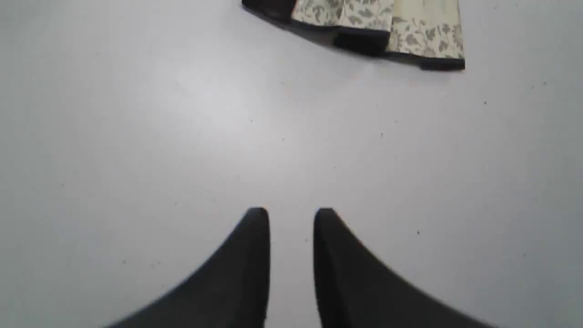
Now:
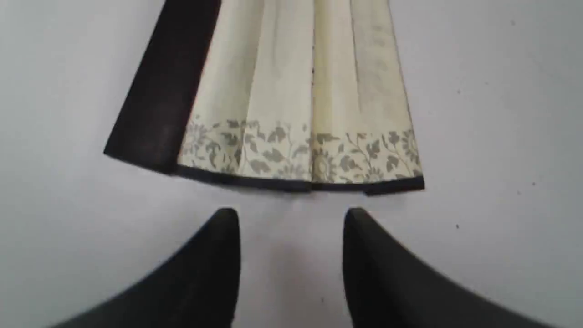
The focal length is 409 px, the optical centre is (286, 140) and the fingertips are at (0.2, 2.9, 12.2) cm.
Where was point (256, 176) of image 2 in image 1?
[352, 26]
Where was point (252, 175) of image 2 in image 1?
[349, 25]
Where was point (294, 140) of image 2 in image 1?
[382, 3]
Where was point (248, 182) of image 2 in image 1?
[342, 34]
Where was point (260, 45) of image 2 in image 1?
out of view
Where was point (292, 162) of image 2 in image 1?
[379, 18]
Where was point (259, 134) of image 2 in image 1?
out of view
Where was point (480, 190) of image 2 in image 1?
[505, 78]
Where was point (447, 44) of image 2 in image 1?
out of view
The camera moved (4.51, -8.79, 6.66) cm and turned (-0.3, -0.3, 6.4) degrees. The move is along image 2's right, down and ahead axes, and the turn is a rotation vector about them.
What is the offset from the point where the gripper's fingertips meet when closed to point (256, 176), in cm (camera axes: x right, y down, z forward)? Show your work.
In image 1: (352, 26)
Lens distortion: small
Corrected for the turn = (352, 26) rotated by (0.3, 0.3, -6.4) degrees = (341, 17)
Parallax in y = 17 - 176 = -159 px
Pixels from centre = 17 - 140 = -123 px
Depth = (focal length * move down - pixels from centre * move ahead) / parallax = (409 * (-8.79) - (-123) * 6.66) / (-159) = (-3595.11 - (-819.18)) / (-159) = -2775.93 / (-159) = 17.5 cm
Right of the camera = (x - centre x) * depth / focal length = (256 - 286) * 17.5 / 409 = -1.3 cm
Down from the camera = (y - centre y) * depth / focal length = (176 - 140) * 17.5 / 409 = 1.5 cm
Offset = (right, down, depth) - fingertips = (-1.3, 1.5, 17.5) - (0.2, 2.9, 12.2) = (-1.5, -1.4, 5.3) cm
Is that point where the fingertips would close? no
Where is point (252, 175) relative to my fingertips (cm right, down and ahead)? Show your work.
In image 1: (349, 25)
Lens distortion: small
Corrected for the turn = (349, 25) rotated by (0.3, 0.3, -6.4) degrees = (338, 16)
Parallax in y = 16 - 175 = -159 px
Pixels from centre = 16 - 140 = -124 px
Depth = (focal length * move down - pixels from centre * move ahead) / parallax = (409 * (-8.79) - (-124) * 6.66) / (-159) = (-3595.11 - (-825.84)) / (-159) = -2769.27 / (-159) = 17.4 cm
Right of the camera = (x - centre x) * depth / focal length = (252 - 286) * 17.4 / 409 = -1.4 cm
Down from the camera = (y - centre y) * depth / focal length = (175 - 140) * 17.4 / 409 = 1.5 cm
Offset = (right, down, depth) - fingertips = (-1.4, 1.5, 17.4) - (0.2, 2.9, 12.2) = (-1.6, -1.4, 5.2) cm
Is that point where the fingertips would close? no
